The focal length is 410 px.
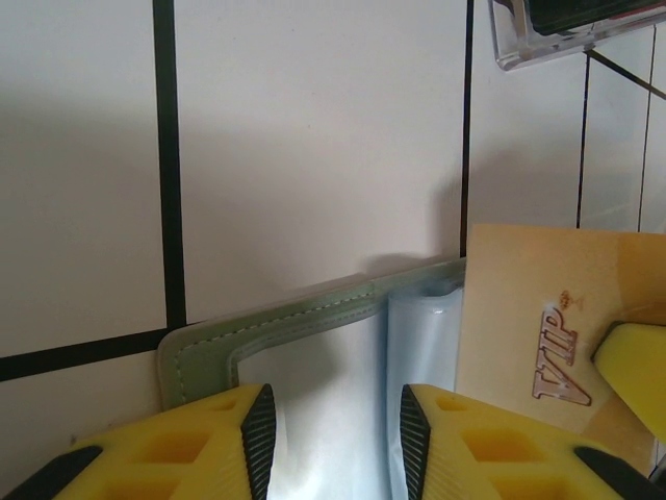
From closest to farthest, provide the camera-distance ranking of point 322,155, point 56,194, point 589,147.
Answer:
point 56,194 → point 322,155 → point 589,147

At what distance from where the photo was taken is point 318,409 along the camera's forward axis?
0.354ft

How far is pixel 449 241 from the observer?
0.139m

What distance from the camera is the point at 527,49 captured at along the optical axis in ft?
0.491

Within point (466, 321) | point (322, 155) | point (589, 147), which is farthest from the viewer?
point (589, 147)

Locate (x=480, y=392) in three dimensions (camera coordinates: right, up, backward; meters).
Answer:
(0.045, -0.043, -0.125)

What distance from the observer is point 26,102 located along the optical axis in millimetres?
65

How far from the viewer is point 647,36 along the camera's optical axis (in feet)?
0.808

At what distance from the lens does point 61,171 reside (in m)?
0.069

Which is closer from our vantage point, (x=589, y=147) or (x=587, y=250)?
(x=587, y=250)

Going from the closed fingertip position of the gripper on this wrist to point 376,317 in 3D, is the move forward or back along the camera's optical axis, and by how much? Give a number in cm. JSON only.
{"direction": "forward", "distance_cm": 2.5}

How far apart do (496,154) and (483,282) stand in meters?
0.057

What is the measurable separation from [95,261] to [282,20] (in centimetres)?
6.6

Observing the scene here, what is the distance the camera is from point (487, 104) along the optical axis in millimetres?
146

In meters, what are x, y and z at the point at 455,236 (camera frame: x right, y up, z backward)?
(0.042, 0.005, -0.141)

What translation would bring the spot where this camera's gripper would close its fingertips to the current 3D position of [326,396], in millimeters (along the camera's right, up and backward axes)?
(-3, -4, -16)

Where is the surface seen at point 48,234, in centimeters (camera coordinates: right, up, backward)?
(-4.8, 0.3, -6.9)

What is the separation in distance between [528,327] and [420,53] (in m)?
0.087

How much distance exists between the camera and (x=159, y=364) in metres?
0.081

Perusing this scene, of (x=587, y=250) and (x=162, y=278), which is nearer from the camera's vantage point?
(x=162, y=278)

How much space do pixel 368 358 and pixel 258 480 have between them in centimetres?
4.6

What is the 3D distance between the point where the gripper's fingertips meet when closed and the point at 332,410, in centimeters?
1.9

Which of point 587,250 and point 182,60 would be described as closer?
point 182,60

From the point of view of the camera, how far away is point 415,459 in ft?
0.271

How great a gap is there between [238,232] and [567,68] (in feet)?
0.578

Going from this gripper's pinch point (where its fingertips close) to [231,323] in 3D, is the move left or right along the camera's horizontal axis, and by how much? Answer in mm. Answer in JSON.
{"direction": "left", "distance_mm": 23}

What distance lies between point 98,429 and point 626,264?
130mm
